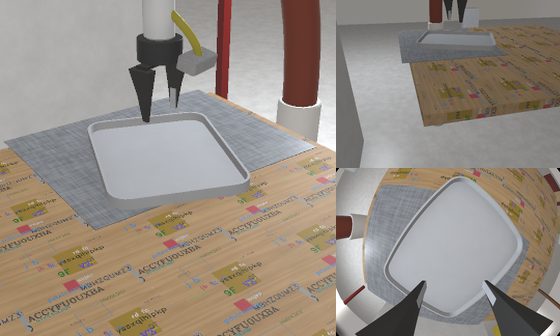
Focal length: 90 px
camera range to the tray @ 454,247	17.2 centimetres
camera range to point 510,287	20.9 centimetres
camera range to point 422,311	21.7 centimetres
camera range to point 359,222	15.7 centimetres
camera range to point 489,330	133.0 centimetres
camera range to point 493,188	14.7 centimetres
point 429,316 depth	22.4 centimetres
